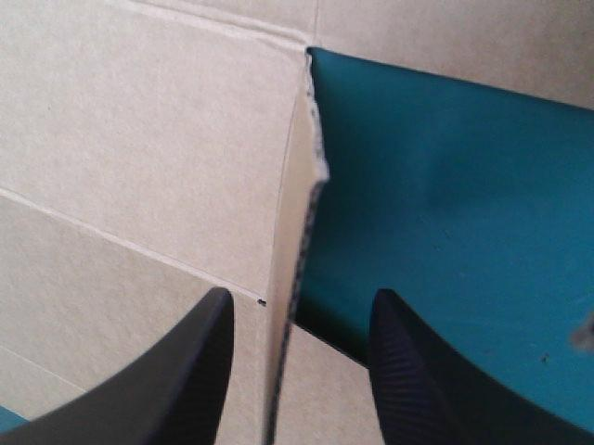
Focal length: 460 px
How far does the point at (x=180, y=198) lie from the point of view of this shot in cm? Round it. Number only.
Answer: 20
How far does the point at (x=439, y=300) lie from the point of view of this shot in cm? Round it. Number only.
Answer: 17
How far does the point at (x=451, y=366) lie from the point of view of this shot in cm? Round it. Number only.
Answer: 8
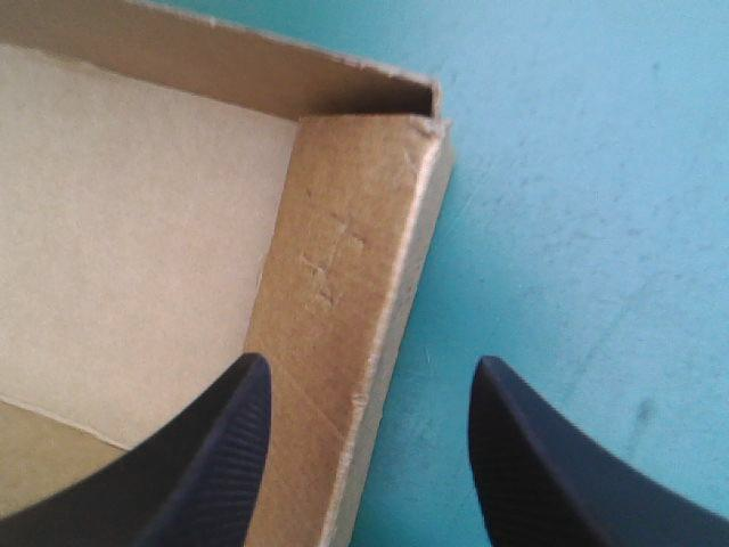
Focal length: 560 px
How far does the point at (x=260, y=254) lie from the point of view of this shot in cm? Round it. Number only.
Answer: 27
How far does the point at (x=677, y=251) lie from the point of view of this shot in cm? Round it. Number only.
Answer: 24
How far does the point at (x=564, y=500) lie from the point of view of this shot in cm? Round it. Number only.
Answer: 7
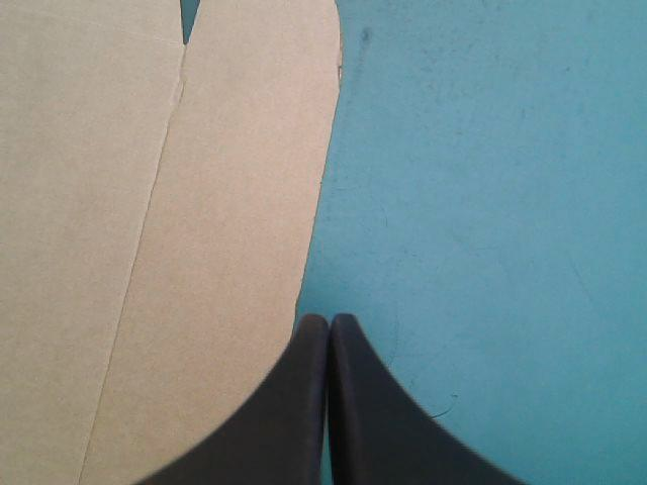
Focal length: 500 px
How far does the point at (x=112, y=461) lie from the point of view of this shot in cm? Round it. Number only.
Answer: 27
How far does the point at (x=464, y=353) lie from the point of view of this shot in cm? Round it. Number only.
Answer: 29
How far does the point at (x=553, y=388) lie from the point of view of this shot in cm? Round it. Number only.
Answer: 29
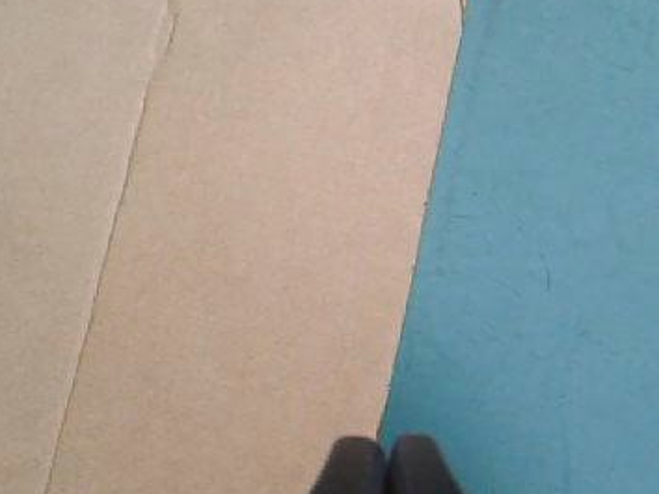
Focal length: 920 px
How far does the point at (x=363, y=474) lie from the point of view of this shot in cm? Round it. Number only.
Answer: 10
How far does the point at (x=198, y=215) lie from the point of view of this shot in cm? Round it. Number only.
Answer: 30
How far does the point at (x=205, y=228) lie from the point of view of this shot in cm? Round it. Number only.
Answer: 30
